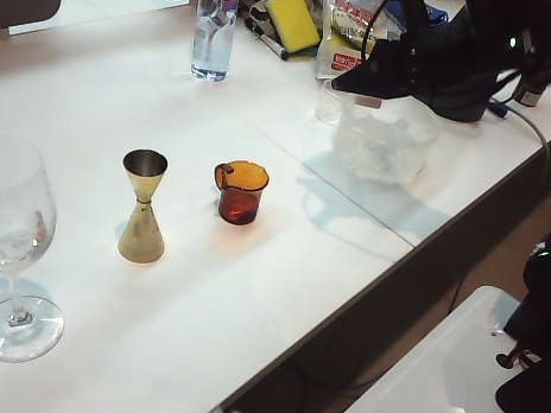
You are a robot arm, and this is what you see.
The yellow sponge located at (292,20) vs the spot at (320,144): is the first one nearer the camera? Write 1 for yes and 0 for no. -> 0
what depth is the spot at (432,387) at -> Approx. 56.5 centimeters.
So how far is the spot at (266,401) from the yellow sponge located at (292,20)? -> Approx. 86.7 centimeters.
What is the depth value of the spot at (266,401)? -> Approx. 129.4 centimeters.
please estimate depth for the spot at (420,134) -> Approx. 86.9 centimeters.
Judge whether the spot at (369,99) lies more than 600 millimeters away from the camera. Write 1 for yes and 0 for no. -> 1
